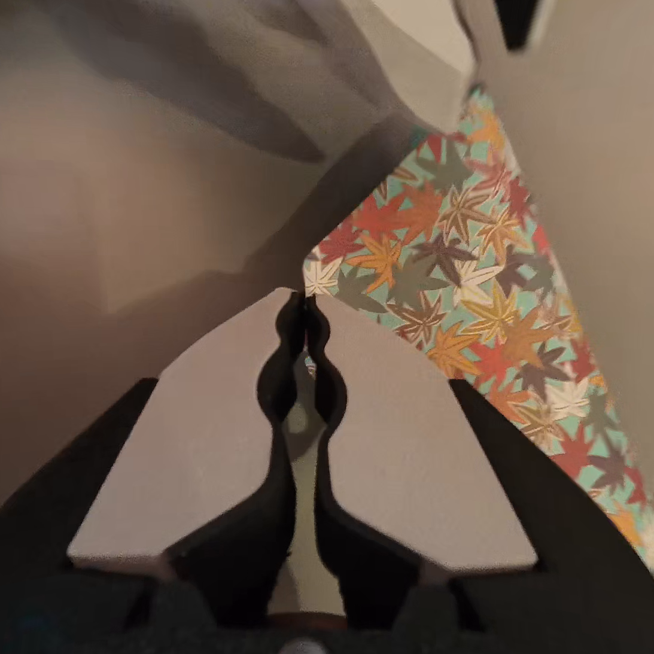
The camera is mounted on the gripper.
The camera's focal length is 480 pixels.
The spot at (627, 231) and the spot at (435, 518): which one is nearer to the camera?
The spot at (435, 518).
does the spot at (361, 382) exceed 0.04 metres in distance from the camera
Write 1 for yes and 0 for no.
1
What is the depth value of the spot at (386, 13) in m?
0.094 metres.
How far off is the spot at (627, 231) from the spot at (386, 13) in m?
0.171 metres.
From where this photo was taken, how far away is the spot at (245, 388) in m?
0.090 metres.
Is the gap between the camera and the spot at (110, 341) smaller than 0.3 metres? Write 1 for yes and 0 for no.
1
For this image, determine the depth of the spot at (92, 254). Give it in m.
0.175 metres.
